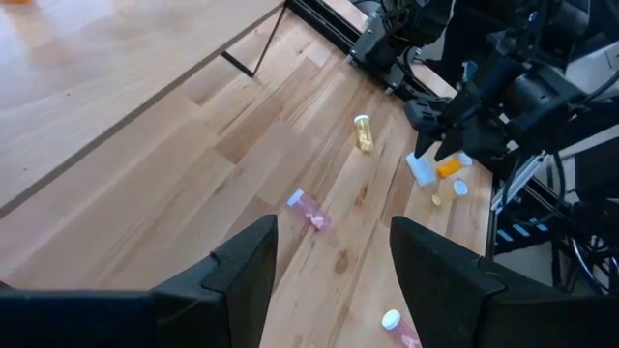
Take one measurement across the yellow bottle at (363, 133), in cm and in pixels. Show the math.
Actual span ≈ 7.1 cm
Opposite edges: (360, 115), (367, 154)
Span in the image = √((367 − 360)² + (154 − 115)²) = 40 px
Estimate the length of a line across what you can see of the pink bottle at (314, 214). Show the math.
Actual span ≈ 6.8 cm
Opposite edges: (292, 195), (328, 226)
Span in the image = √((328 − 292)² + (226 − 195)²) = 48 px
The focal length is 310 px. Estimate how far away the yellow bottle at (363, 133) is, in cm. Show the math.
Depth = focal length × actual span / span in the image = 310 × 7.1 / 40 = 55.0 cm
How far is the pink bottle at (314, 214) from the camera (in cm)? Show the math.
Depth = focal length × actual span / span in the image = 310 × 6.8 / 48 = 43.9 cm
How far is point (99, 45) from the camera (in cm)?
25.4
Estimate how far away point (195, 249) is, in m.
0.360
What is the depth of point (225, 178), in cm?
41.5
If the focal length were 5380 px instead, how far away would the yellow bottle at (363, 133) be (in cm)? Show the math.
Depth = focal length × actual span / span in the image = 5380 × 7.1 / 40 = 955.0 cm
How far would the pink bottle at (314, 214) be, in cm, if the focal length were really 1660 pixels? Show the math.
Depth = focal length × actual span / span in the image = 1660 × 6.8 / 48 = 235.2 cm
